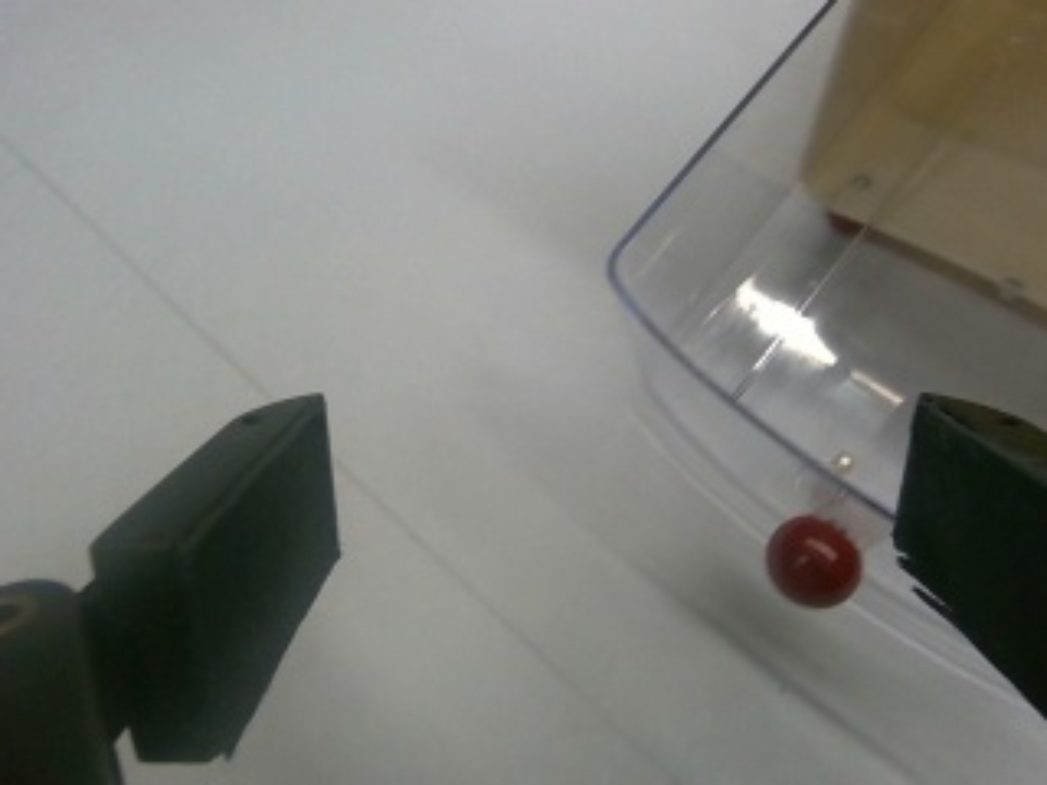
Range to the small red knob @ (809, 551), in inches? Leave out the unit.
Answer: 5
